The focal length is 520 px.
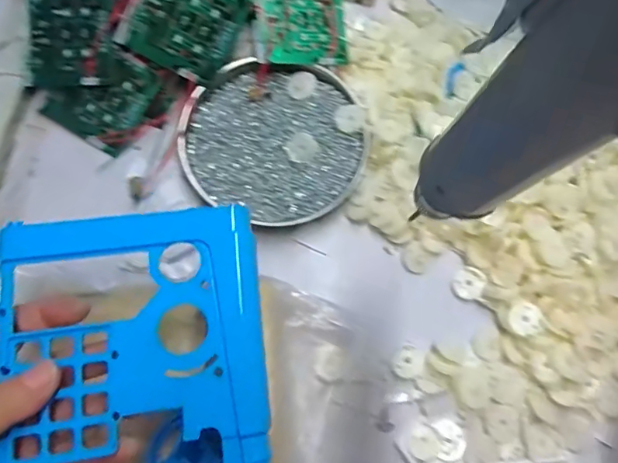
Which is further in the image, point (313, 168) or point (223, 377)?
point (313, 168)

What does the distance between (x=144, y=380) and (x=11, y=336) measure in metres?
0.069

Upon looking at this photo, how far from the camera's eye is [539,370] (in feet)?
1.162

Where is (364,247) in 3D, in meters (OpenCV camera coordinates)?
(0.042, 0.011, 0.390)

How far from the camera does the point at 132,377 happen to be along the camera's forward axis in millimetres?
274

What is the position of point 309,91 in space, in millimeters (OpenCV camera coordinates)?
(0, -111, 405)

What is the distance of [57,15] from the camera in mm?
378

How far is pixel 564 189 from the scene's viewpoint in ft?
1.185

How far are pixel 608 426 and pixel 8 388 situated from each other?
14.16 inches

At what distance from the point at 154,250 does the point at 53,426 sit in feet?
0.310

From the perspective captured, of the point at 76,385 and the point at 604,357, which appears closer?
the point at 76,385

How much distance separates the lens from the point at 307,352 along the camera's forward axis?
356 mm

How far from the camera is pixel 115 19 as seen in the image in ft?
1.212

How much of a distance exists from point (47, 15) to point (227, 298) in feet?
0.852

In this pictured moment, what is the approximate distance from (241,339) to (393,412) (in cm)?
13.4

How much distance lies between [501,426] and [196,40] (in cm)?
34.5

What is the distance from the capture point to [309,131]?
0.401 m

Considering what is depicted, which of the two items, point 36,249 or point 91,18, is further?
point 91,18

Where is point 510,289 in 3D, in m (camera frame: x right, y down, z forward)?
(0.143, 0.041, 0.363)

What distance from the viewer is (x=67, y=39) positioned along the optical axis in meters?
0.380

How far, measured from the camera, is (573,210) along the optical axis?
362 mm
